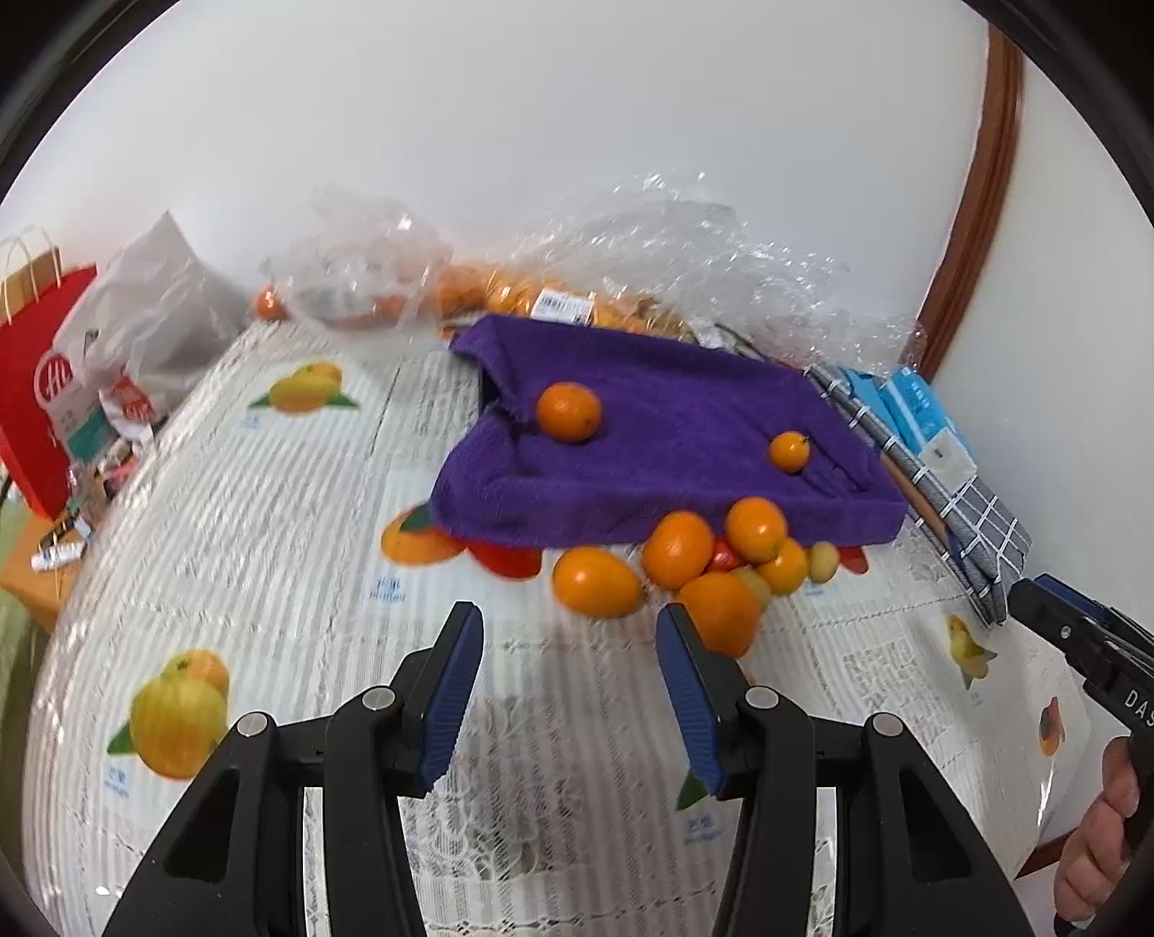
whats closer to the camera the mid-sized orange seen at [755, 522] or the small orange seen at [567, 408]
The mid-sized orange.

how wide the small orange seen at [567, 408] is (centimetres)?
Probably around 4.1 cm.

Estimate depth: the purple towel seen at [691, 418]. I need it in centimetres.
Close to 35.0 cm.

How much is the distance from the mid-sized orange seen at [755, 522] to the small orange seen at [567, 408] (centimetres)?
I'd say 13.2 cm.

